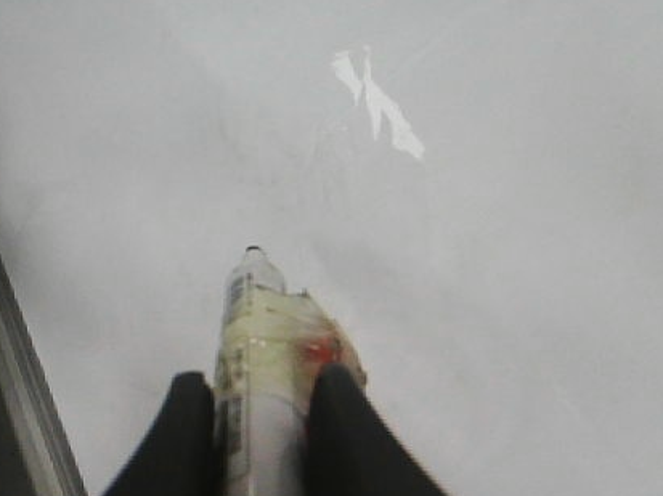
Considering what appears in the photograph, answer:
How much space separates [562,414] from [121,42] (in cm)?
20.9

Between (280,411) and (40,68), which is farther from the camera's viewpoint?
(40,68)

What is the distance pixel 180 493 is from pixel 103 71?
25.4 cm

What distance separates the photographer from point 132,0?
0.306m

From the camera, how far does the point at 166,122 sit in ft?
0.932

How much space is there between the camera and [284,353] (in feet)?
0.398

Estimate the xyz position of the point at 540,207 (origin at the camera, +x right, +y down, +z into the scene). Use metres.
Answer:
(0.061, -0.012, 0.237)

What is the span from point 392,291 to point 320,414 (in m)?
0.143

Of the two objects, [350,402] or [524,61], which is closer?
[350,402]

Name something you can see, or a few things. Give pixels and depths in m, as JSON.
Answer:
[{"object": "marker", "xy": [262, 443], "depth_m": 0.102}]

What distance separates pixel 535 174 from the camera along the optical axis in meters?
0.240

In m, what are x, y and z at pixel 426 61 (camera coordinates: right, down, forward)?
(0.030, -0.060, 0.256)

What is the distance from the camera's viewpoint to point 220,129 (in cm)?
27.4

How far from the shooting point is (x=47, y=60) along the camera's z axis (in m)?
0.320

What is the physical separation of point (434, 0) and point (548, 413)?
0.136 meters

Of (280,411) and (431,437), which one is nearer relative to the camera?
(280,411)

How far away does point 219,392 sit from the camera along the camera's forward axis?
11.0 cm

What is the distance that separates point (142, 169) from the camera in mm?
284
